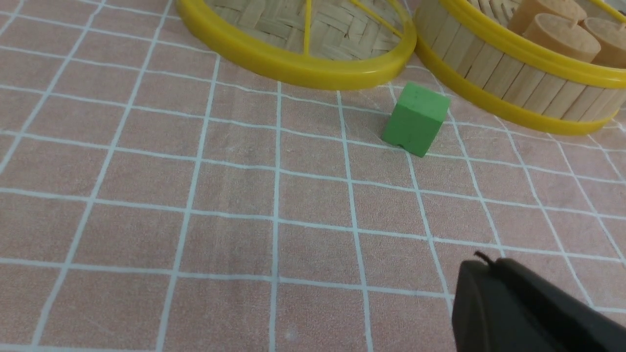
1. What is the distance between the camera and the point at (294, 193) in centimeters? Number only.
26.3
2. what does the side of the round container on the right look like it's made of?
wood or bamboo strips
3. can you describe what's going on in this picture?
a small block sits on a brownish-pink surface marked with a pale grid of lines. behind it are two round woven-looking containers with yellow rims, and the one on the right holds some tan, cylinder-like pieces. a dark gripper tip pokes in at the bottom right corner.
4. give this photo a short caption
a little block on a grid-patterned surface near two yellow-rimmed baskets.
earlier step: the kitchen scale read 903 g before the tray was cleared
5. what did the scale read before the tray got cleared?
903 g
